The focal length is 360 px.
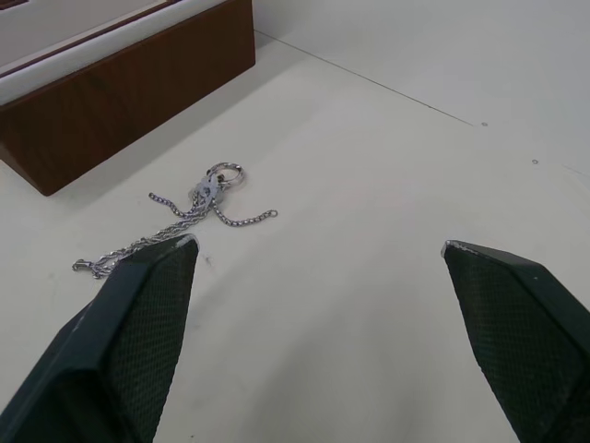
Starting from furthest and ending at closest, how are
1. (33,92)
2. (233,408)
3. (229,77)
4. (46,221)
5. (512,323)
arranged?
1. (229,77)
2. (46,221)
3. (33,92)
4. (233,408)
5. (512,323)

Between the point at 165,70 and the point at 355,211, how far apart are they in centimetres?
13.5

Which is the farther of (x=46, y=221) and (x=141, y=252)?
(x=46, y=221)

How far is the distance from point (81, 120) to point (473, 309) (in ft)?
0.631

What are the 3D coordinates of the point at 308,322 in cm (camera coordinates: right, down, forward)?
(0.6, 4.2, 14.8)

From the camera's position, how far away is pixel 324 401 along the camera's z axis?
13.0cm

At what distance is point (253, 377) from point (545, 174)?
0.193 m

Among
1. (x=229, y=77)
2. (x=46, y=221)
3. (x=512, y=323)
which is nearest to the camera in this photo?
(x=512, y=323)

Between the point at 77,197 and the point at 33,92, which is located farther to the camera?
the point at 77,197

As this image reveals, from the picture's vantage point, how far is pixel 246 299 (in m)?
0.155

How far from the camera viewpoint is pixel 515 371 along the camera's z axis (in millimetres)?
72

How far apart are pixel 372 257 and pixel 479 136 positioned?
0.120 metres

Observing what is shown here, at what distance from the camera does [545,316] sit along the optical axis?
6.4cm

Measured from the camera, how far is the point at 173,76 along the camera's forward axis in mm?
213

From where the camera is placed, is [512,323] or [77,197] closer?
[512,323]

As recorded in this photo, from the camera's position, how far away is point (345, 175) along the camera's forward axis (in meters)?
0.200

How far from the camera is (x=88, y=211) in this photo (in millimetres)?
183

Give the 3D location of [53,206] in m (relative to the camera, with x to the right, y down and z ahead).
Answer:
(-0.125, -0.008, 0.185)

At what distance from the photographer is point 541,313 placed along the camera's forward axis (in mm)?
64

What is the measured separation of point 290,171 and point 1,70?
0.493ft

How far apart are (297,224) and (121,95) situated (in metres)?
0.118

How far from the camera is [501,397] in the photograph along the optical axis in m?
0.077

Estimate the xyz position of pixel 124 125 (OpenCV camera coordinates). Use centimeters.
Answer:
(-9.6, -5.5, 20.3)
